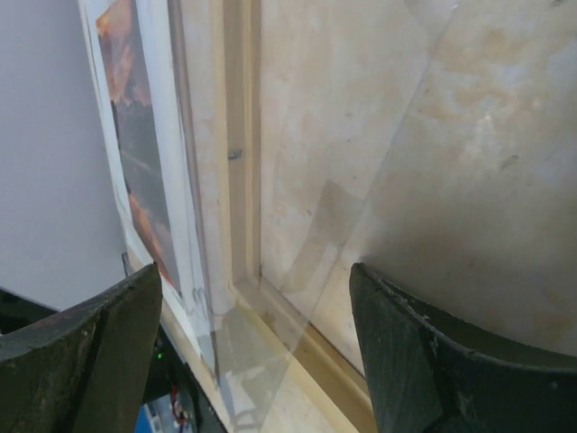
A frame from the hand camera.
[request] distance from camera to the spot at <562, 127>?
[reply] 8.4 centimeters
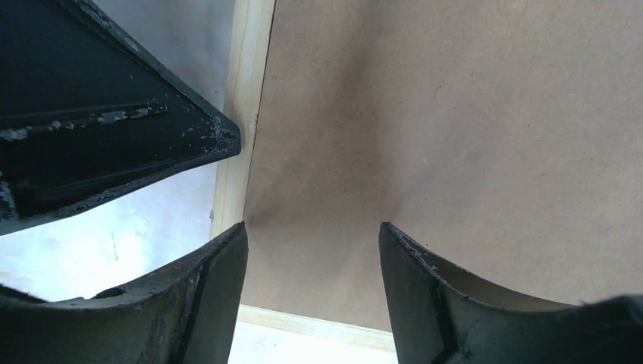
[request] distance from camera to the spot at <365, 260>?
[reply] 16.5 centimeters
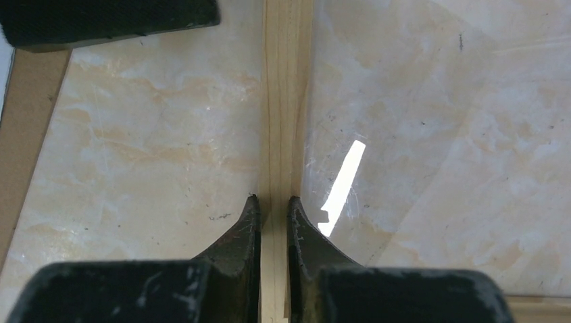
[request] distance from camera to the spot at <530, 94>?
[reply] 14.1 centimeters
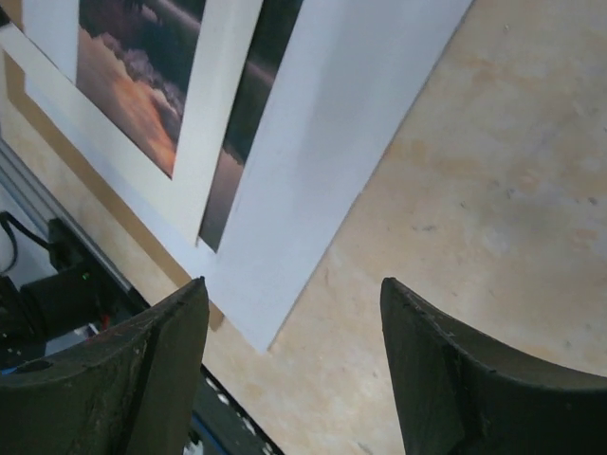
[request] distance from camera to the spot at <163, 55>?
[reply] 26.9 centimeters
